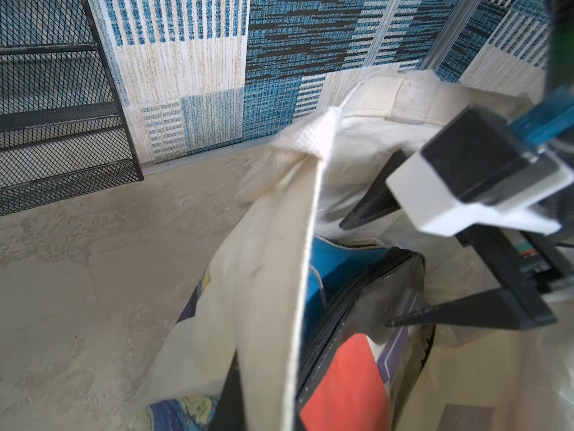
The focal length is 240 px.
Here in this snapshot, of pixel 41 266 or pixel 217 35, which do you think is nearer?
pixel 41 266

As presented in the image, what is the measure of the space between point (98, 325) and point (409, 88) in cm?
39.6

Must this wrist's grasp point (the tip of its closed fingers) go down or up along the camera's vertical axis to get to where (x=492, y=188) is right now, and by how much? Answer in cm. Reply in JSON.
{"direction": "up", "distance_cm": 5.8}

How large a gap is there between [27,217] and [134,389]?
0.972ft

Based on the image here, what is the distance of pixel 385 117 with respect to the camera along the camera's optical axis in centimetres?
18.5

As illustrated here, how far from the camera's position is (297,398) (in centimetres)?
16.4

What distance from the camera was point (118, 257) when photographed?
32.4 centimetres

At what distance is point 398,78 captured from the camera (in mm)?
176

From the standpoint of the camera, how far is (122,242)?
1.102 feet

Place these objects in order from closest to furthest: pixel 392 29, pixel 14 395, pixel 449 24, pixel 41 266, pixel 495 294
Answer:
pixel 495 294, pixel 14 395, pixel 41 266, pixel 392 29, pixel 449 24

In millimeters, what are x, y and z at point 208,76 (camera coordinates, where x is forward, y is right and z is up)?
(405, -140, 229)

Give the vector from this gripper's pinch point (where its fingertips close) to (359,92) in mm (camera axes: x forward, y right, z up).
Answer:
(77, 61, 128)

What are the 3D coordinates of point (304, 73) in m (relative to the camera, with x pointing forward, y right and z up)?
(0.520, 0.033, 0.287)

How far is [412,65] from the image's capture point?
702 millimetres

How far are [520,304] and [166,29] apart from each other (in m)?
0.46

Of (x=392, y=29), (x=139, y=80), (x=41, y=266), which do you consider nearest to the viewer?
(x=41, y=266)

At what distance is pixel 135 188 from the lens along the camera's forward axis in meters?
0.39

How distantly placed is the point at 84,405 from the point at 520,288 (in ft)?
1.28

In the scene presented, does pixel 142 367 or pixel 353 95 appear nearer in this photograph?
pixel 353 95

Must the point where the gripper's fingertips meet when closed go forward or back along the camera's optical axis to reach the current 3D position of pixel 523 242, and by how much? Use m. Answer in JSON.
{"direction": "forward", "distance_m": 0.063}

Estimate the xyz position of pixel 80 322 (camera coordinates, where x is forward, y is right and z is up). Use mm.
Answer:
(273, -259, -126)

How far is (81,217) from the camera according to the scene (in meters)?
0.34

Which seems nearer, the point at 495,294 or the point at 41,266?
the point at 495,294

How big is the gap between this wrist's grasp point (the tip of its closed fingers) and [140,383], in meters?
0.26

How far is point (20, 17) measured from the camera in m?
0.23

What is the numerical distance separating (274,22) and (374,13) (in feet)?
0.78

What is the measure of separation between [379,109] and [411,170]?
7.5cm
